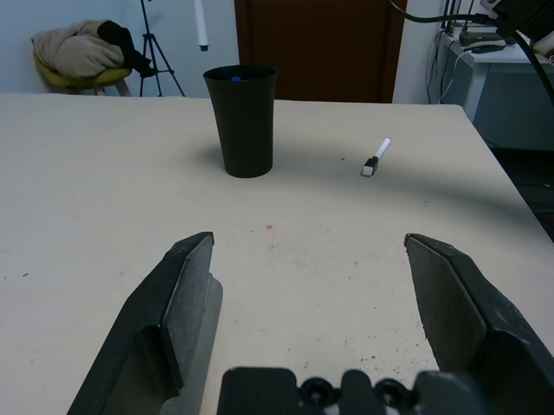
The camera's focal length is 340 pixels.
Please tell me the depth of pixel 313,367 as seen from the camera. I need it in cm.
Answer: 19.9 centimeters
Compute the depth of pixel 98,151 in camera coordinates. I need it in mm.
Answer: 486 millimeters
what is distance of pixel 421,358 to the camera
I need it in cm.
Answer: 20.0 centimeters
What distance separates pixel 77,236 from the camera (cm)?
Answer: 31.8 centimeters
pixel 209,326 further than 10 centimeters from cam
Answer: yes
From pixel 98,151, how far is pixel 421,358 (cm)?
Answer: 47.9 centimeters
